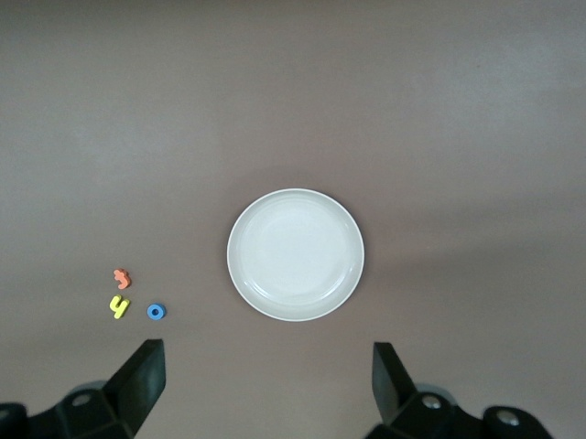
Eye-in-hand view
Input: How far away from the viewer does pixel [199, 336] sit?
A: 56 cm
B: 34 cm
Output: A
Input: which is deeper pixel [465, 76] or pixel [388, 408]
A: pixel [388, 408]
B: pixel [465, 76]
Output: B
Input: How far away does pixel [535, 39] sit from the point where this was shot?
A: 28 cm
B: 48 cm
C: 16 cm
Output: B
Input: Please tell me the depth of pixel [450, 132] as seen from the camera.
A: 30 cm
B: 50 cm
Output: B
